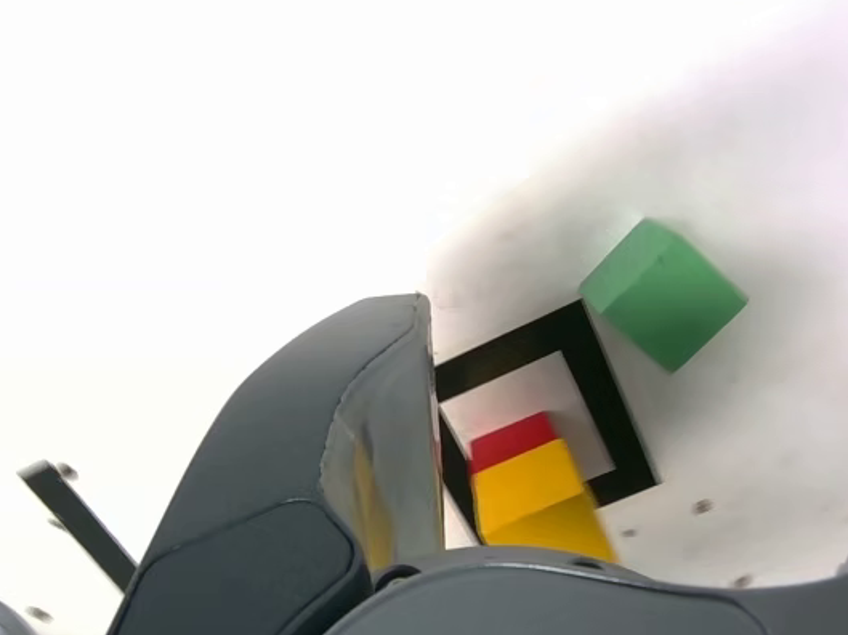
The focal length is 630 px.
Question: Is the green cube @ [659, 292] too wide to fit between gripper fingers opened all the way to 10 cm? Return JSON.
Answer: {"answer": false}

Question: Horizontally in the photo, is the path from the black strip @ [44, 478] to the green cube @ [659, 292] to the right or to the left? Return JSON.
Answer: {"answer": "right"}

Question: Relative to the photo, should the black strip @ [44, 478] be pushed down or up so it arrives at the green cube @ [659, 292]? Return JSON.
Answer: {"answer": "up"}

